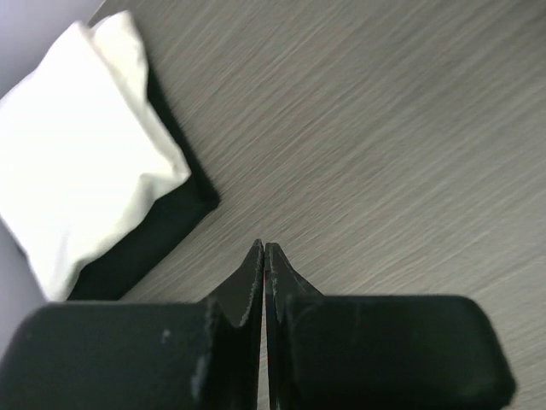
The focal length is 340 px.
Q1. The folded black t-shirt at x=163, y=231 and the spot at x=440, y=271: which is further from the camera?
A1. folded black t-shirt at x=163, y=231

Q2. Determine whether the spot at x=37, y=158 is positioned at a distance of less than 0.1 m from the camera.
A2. no

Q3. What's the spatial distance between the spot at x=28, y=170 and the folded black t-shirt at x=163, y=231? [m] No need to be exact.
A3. 0.16

